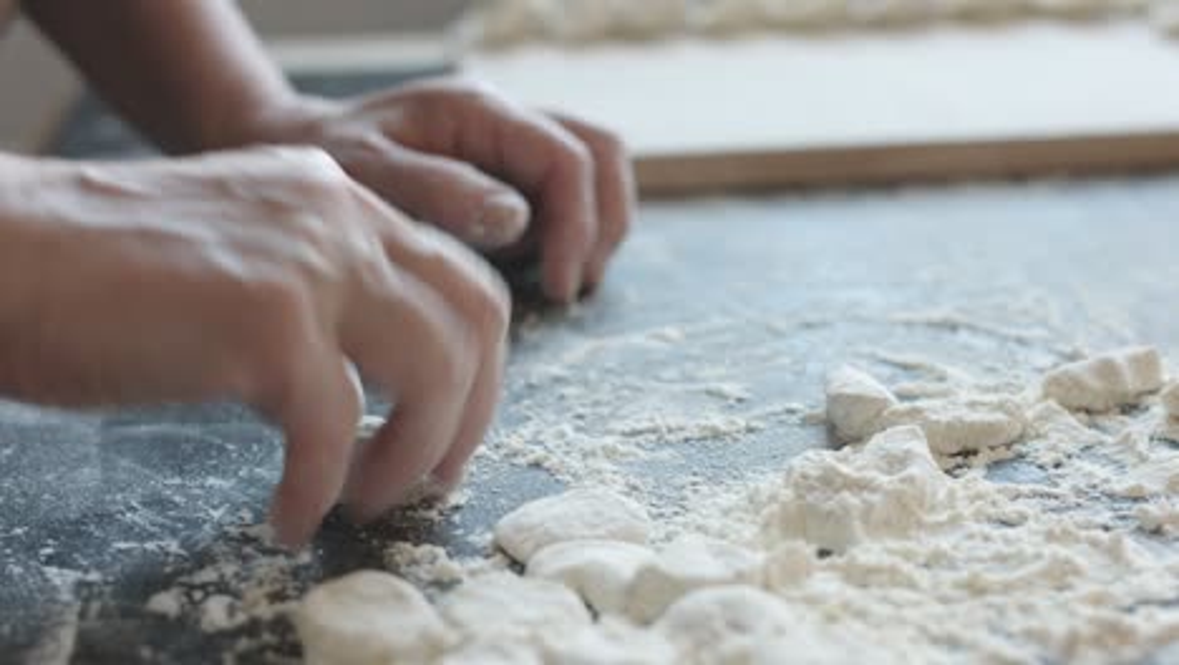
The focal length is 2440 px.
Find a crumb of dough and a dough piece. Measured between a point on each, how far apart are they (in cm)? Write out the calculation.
Crumb of dough: pixel (570, 522), depth ≈ 60.8 cm
Dough piece: pixel (860, 492), depth ≈ 60.6 cm
Offset across the image ≈ 7.2 cm
Depth offset = 60.8 - 60.6 = 0.2 cm
Total distance = √(offset across the image² + depth offset²) = √(7.2² + 0.2²) = 7.2 cm
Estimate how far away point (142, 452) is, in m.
0.667
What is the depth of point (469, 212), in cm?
75.6
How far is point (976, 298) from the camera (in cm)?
77.5
